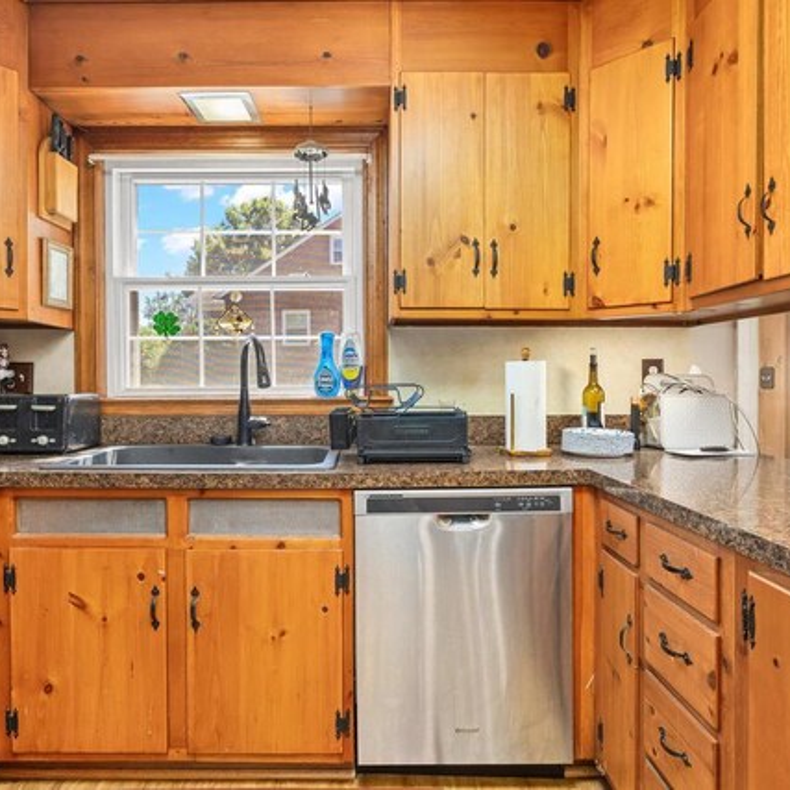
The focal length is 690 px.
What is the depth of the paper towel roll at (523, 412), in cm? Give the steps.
Edge pixels: (526, 359), (525, 454)
Real size ≈ 30.9 cm
Size in the image = √((526 − 525)² + (454 − 359)²) = 95 px
Depth = focal length × real size / size in the image = 690 × 30.9 / 95 = 224.4 cm
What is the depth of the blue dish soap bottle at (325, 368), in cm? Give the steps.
Edge pixels: (323, 331), (328, 398)
Real size ≈ 25.6 cm
Size in the image = √((328 − 323)² + (398 − 331)²) = 67 px
Depth = focal length × real size / size in the image = 690 × 25.6 / 67 = 263.6 cm
